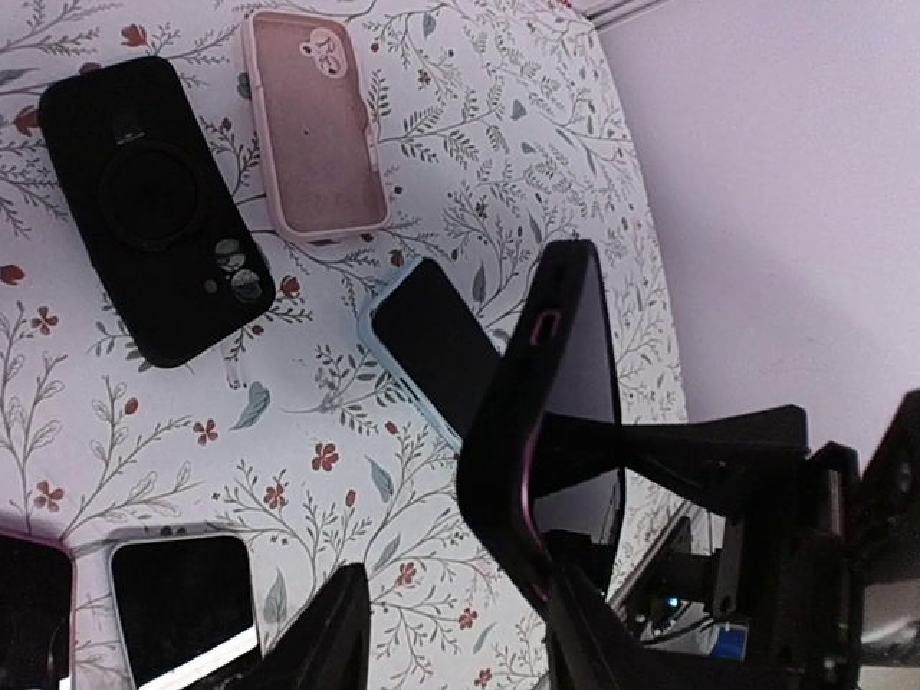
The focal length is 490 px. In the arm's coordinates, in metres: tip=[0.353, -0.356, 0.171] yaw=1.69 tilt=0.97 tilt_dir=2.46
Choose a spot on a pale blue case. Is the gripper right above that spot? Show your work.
Pale blue case: pixel (365, 322)
Where the gripper would land: (210, 487)
Gap right in the image ≈ 0.081 m
Gap up in the image ≈ 0.089 m
Image right, in the arm's axes = (cos(yaw), sin(yaw)) = (cos(1.69), sin(1.69)) = (-0.119, 0.993)
Image up, in the arm's axes = (-sin(yaw), cos(yaw)) = (-0.993, -0.119)
Move = gap right × image right + gap up × image up = 0.081 × (-0.119, 0.993) + 0.089 × (-0.993, -0.119) = (-0.098, 0.070) m
Target = tip + move = (0.353, -0.356) + (-0.098, 0.070) = (0.255, -0.286) m
Distance to move = √((-0.098)² + 0.070²) = 0.120 m
Lined up (within 0.02 m)? 0.120 ≥ 0.02, so no
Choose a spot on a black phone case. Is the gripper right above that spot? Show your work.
Black phone case: pixel (125, 143)
Where the gripper would land: (210, 487)
Gap right in the image ≈ -0.063 m
Gap up in the image ≈ 0.154 m
Image right, in the arm's axes = (cos(yaw), sin(yaw)) = (cos(1.69), sin(1.69)) = (-0.119, 0.993)
Image up, in the arm's axes = (-sin(yaw), cos(yaw)) = (-0.993, -0.119)
Move = gap right × image right + gap up × image up = -0.063 × (-0.119, 0.993) + 0.154 × (-0.993, -0.119) = (-0.145, -0.081) m
Target = tip + move = (0.353, -0.356) + (-0.145, -0.081) = (0.208, -0.437) m
Distance to move = √((-0.145)² + (-0.081)²) = 0.166 m
Lined up (within 0.02 m)? 0.166 ≥ 0.02, so no
